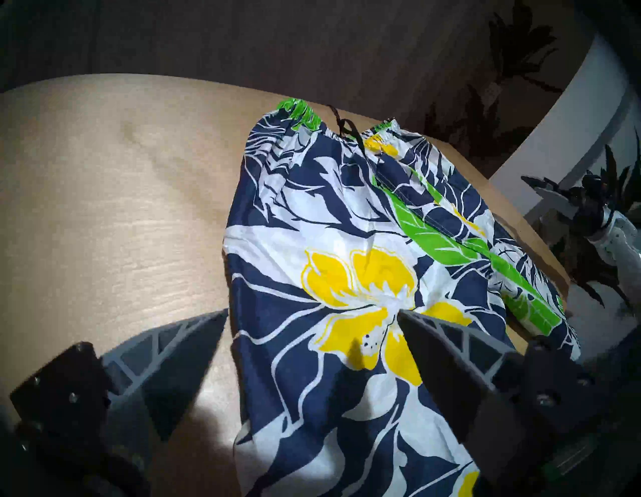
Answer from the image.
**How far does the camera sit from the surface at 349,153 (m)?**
About 0.326 m.

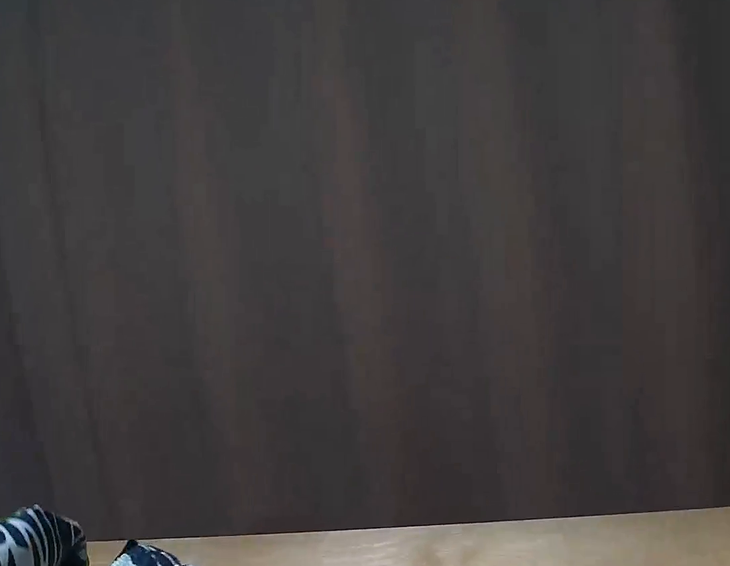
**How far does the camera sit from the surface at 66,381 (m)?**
About 1.207 m.

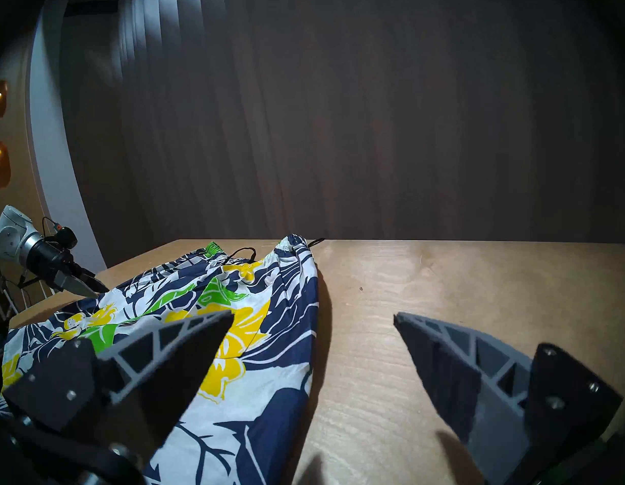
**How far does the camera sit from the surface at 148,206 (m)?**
About 2.040 m.

